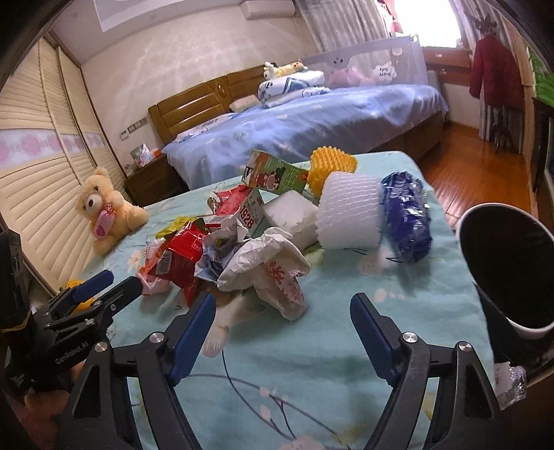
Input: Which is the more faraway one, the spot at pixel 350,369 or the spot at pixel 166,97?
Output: the spot at pixel 166,97
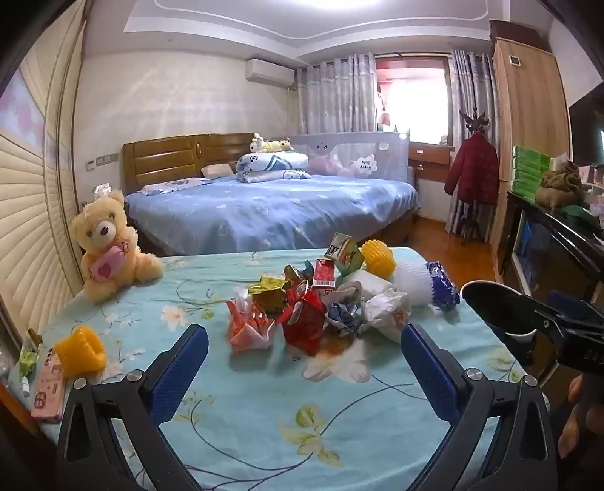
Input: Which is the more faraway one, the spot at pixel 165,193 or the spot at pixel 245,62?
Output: the spot at pixel 245,62
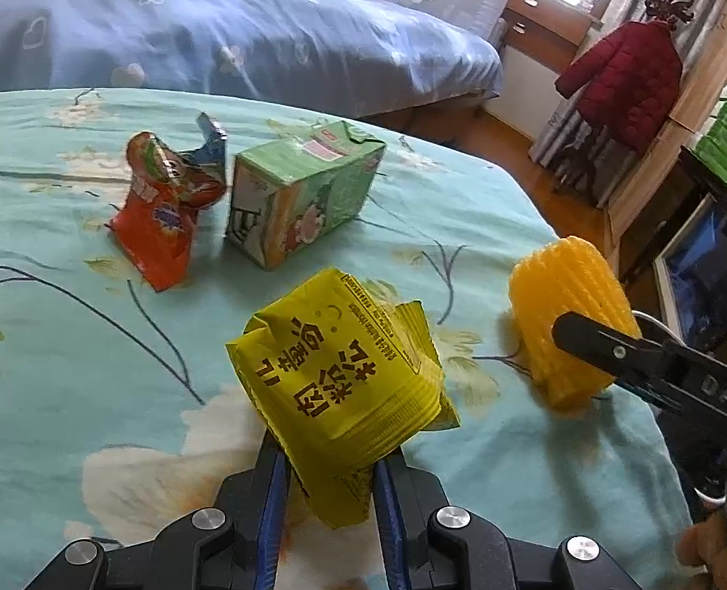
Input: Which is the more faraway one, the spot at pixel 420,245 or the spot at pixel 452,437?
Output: the spot at pixel 420,245
